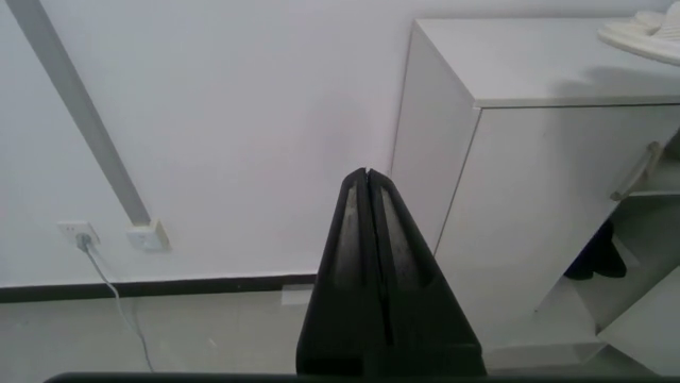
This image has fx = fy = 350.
**Question:** If I drew a straight line from the handle located at (635, 169) to the point at (299, 272), how long would it be?
[A] 236 centimeters
[B] 83 centimeters
[C] 140 centimeters
**Answer:** [B]

**Question:** Check if the handle located at (635, 169) is closer to camera than the point at (299, 272).
[A] No
[B] Yes
**Answer:** [B]

**Question:** How far from the point at (271, 286) is the point at (284, 204)?
[A] 35 centimeters
[B] 70 centimeters
[C] 9 centimeters
[D] 17 centimeters
**Answer:** [A]

**Question:** Depth to the point at (539, 185), please.
[A] 298 centimeters
[B] 83 centimeters
[C] 44 centimeters
[D] 157 centimeters
**Answer:** [C]

**Question:** Depth check: which is nearer the camera, the point at (271, 286) or the point at (284, 204)?
[A] the point at (271, 286)
[B] the point at (284, 204)
**Answer:** [B]

**Question:** Need depth of the point at (270, 352) from the camera.
[A] 97 centimeters
[B] 47 centimeters
**Answer:** [A]

**Question:** Determine whether the point at (638, 78) is located at a distance greater than 90 centimeters from the camera.
[A] No
[B] Yes
**Answer:** [A]

**Question:** What's the camera's distance to the point at (251, 187)?
[A] 42 centimeters
[B] 80 centimeters
**Answer:** [B]

